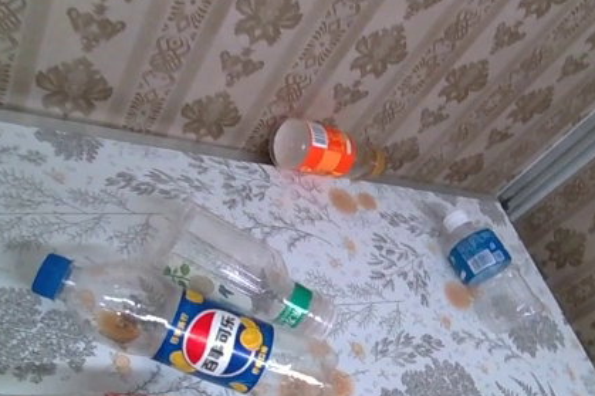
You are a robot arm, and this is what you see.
Sliding the white cap at x=456, y=219 away from the bottle at x=306, y=145? Push it right or left, as the camera sees it?
[1] left [2] right
=> [2] right
Along the image's horizontal, which way should someone push the blue cap at x=53, y=273 to move it toward the bottle at x=306, y=145, left or right?
[1] left [2] right
=> [2] right
Which way should the blue cap at x=53, y=273 slide to get farther from the centre of the photo, left or right?
[1] left [2] right
=> [1] left
In pixel coordinates with the origin at the top-left and y increasing downward, which has the larger y value: the bottle at x=306, y=145 or the blue cap at x=53, y=273?
[1] the blue cap [2] the bottle
=> [1] the blue cap
